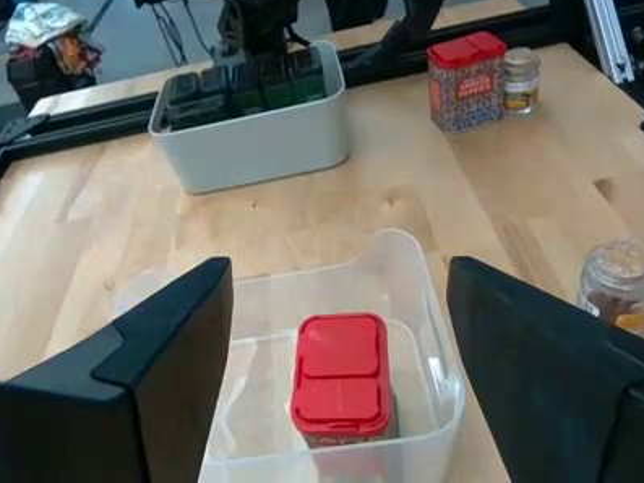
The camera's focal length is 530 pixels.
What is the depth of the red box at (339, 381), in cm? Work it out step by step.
True span: about 6.6 cm
Edge pixels: (333, 314), (345, 443)
Span in pixels = sqrt((345 - 333)^2 + (443 - 314)^2) = 130 px
Depth = focal length * true span / span in pixels = 530 * 6.6 / 130 = 26.9 cm
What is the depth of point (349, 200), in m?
0.496
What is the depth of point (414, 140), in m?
0.545
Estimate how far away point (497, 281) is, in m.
0.090
